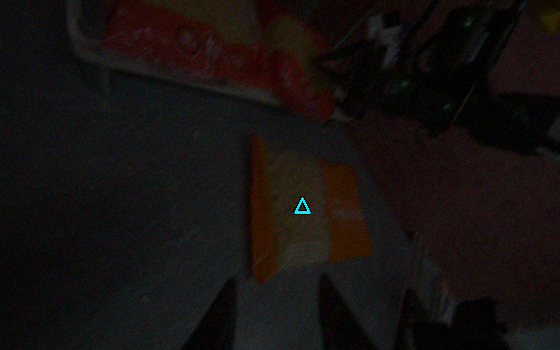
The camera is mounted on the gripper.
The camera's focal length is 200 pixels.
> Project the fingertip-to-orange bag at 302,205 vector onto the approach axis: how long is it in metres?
0.178
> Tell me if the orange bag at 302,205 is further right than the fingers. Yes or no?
Yes.
